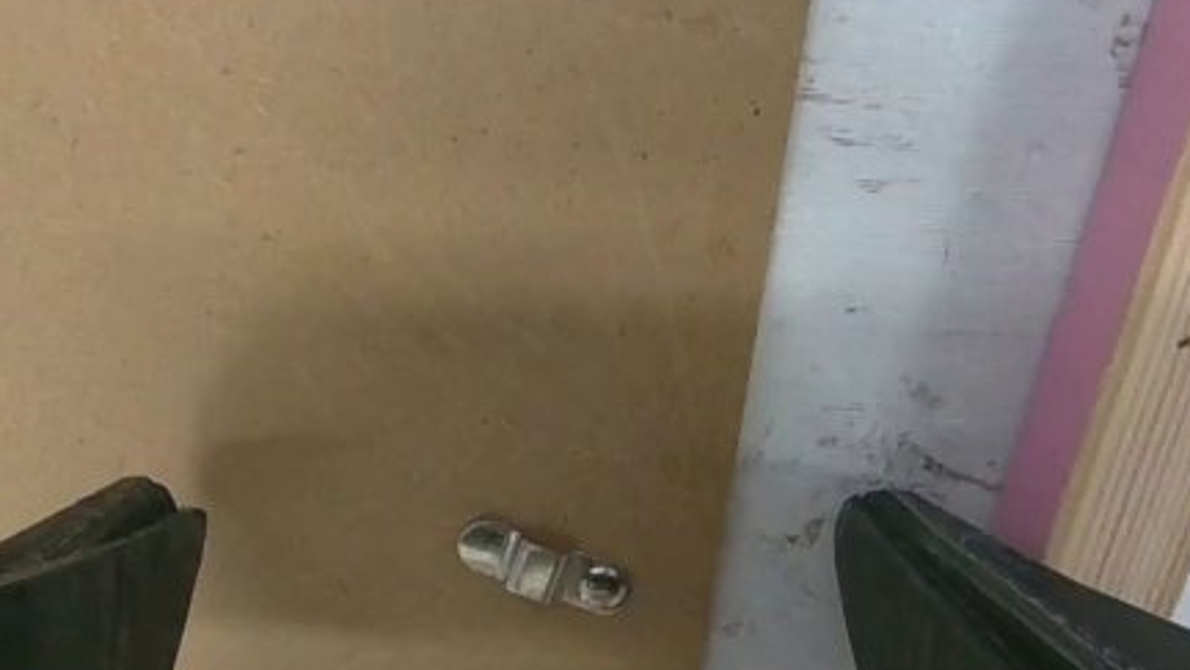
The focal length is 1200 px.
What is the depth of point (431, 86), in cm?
14.1
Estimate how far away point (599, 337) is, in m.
0.147
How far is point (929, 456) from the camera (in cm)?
14.6
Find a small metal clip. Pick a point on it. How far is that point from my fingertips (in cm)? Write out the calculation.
Where the fingertips would meet: at (512, 504), depth: about 14.9 cm
Small metal clip: at (541, 566), depth: about 15.6 cm
Ahead = object depth - fingertip depth = 15.6 - 14.9 = 0.7 cm
Right of the fingertips: about 0.4 cm
Down from the fingertips: about 0.9 cm
Straight-line distance = sqrt(ahead^2 + right^2 + down^2) = sqrt(0.7^2 + 0.4^2 + 0.9^2) = 1.2 cm
